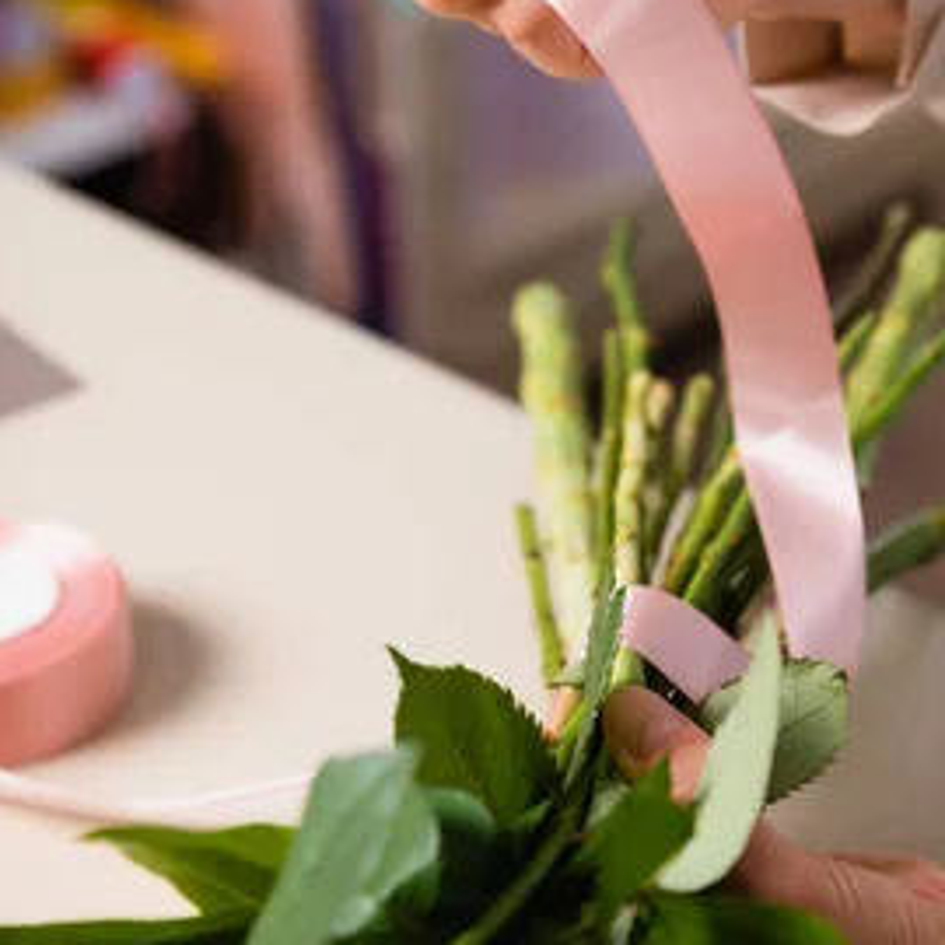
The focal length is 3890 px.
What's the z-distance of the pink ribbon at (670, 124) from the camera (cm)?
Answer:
81.4 cm
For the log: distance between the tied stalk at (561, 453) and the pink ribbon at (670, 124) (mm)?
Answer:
117 mm
